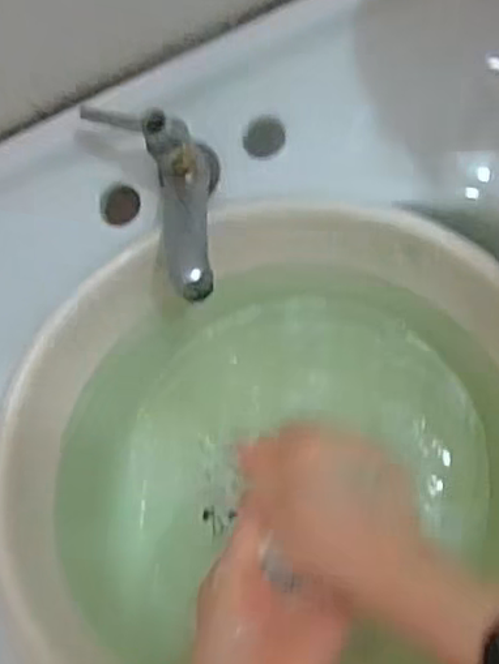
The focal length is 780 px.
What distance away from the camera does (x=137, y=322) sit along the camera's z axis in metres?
0.508

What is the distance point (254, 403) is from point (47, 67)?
0.247m

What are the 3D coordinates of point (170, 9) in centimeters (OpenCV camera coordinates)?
(-4.6, -18.9, 49.6)

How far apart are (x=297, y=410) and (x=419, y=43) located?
0.248 meters

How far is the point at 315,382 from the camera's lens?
54.9 cm

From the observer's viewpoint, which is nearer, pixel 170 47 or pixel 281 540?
pixel 281 540

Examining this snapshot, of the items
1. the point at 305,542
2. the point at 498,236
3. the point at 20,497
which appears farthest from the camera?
the point at 498,236

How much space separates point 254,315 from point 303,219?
0.076 m

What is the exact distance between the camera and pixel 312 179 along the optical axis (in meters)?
0.521

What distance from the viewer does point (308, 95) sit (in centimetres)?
51.5

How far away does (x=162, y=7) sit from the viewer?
49.3 cm

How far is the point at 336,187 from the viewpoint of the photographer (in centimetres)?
52.0

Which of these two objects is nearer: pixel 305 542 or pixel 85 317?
pixel 305 542

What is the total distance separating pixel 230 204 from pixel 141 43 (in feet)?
0.350

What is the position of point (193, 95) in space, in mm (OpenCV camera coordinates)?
(-34, -145, 511)

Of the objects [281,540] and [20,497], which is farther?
[20,497]

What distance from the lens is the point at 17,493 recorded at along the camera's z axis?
437 mm

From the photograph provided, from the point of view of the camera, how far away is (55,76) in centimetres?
49.2

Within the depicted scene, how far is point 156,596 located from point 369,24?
0.397 meters

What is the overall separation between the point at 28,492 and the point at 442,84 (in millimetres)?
354

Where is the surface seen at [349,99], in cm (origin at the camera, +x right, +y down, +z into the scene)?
(6.4, -14.4, 51.4)

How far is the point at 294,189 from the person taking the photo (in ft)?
1.711

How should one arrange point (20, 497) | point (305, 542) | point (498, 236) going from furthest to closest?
point (498, 236) > point (20, 497) > point (305, 542)
